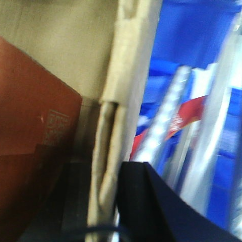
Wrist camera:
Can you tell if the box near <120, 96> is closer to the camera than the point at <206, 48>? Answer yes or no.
Yes.
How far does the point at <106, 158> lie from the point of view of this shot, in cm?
That's 7.9 centimetres.
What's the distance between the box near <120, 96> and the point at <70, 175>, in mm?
My estimate is 49 millimetres.
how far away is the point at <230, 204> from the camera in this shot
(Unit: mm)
I'd say 401 millimetres.
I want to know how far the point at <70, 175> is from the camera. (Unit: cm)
It's 10.6 centimetres away.
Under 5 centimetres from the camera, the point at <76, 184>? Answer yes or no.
No.
